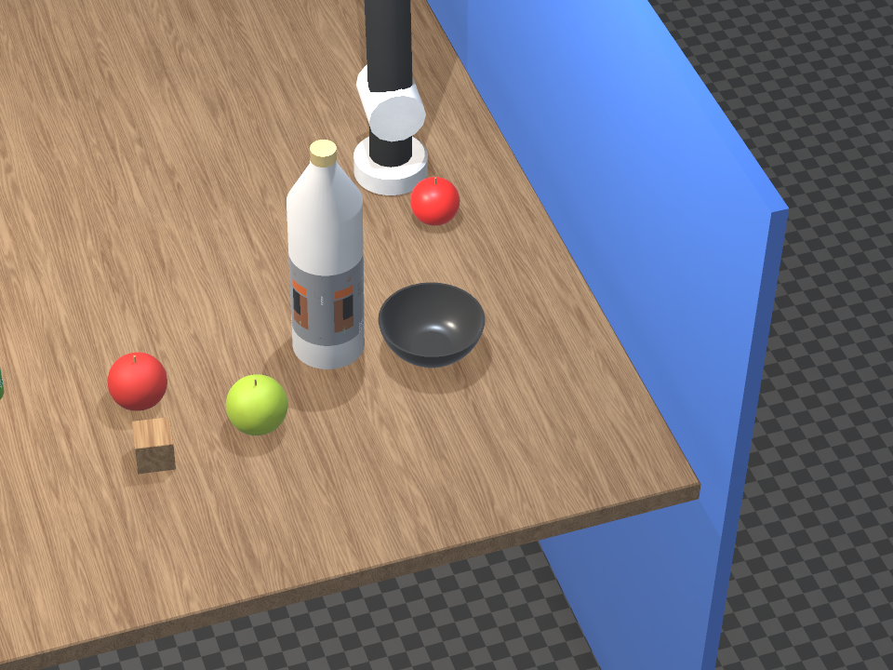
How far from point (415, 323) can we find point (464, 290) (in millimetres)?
74

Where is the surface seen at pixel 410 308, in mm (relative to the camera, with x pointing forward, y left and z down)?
(2817, 44, -33)

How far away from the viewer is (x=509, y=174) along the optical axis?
303.7 cm

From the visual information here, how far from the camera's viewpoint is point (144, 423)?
2.65 m

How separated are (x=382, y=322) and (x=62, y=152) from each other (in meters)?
0.56

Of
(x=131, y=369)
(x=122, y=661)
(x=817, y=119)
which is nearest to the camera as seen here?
(x=131, y=369)

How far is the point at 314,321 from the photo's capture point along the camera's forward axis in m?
2.72

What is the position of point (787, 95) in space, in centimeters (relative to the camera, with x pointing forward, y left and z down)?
(429.1, -63.8, -44.8)

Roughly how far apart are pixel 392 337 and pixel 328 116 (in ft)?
1.49

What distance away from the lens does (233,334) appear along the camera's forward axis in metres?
2.81

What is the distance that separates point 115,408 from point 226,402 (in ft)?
0.47

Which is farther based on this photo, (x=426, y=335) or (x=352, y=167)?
(x=352, y=167)

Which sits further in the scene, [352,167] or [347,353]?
[352,167]

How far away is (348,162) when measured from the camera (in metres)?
3.05

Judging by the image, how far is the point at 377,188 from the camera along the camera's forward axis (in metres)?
2.99

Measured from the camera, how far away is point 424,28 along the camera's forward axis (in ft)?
10.70

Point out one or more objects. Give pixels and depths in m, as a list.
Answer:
- cube (153, 445): 2.621 m
- bowl (432, 324): 2.823 m

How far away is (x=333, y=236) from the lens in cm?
262.4
